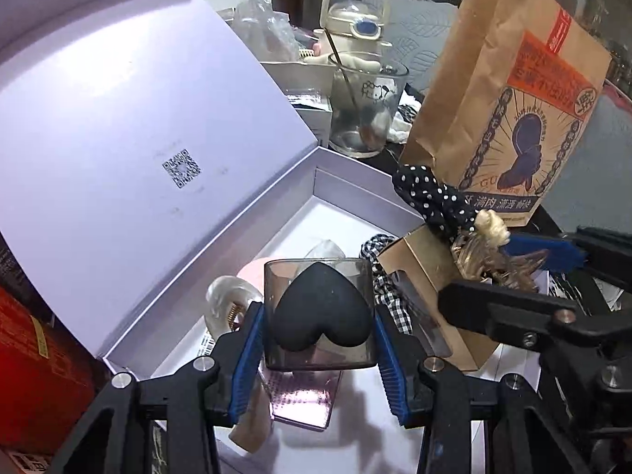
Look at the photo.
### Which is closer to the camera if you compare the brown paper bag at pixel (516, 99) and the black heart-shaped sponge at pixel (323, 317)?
black heart-shaped sponge

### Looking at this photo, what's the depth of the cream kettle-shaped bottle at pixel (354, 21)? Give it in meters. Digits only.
0.275

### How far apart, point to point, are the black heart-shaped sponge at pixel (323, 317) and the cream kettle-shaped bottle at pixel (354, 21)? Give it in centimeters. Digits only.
34.8

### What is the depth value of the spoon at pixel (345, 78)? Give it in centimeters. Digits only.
27.3

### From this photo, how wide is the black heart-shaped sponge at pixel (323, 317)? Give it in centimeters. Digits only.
3.3

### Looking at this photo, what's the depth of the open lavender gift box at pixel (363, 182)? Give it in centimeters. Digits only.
22.9

